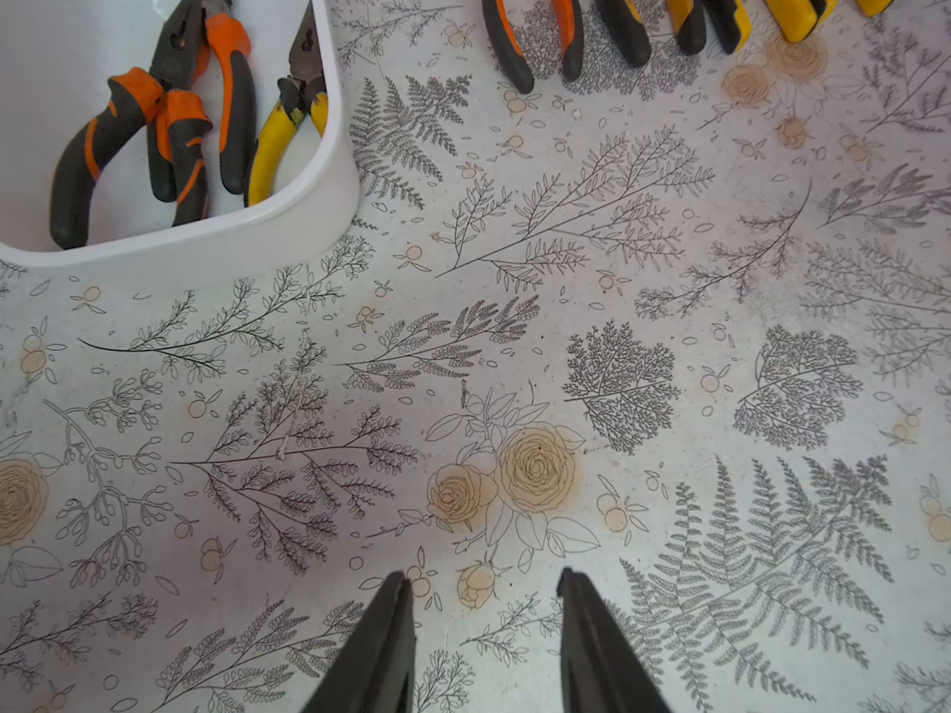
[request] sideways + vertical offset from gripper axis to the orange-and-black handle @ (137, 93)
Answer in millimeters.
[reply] 181 mm left and 97 mm up
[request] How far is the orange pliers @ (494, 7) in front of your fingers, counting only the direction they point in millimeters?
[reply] 231 mm
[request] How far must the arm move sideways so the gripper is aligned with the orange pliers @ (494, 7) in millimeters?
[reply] 2 mm left
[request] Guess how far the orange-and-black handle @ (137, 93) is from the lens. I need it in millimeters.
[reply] 215 mm
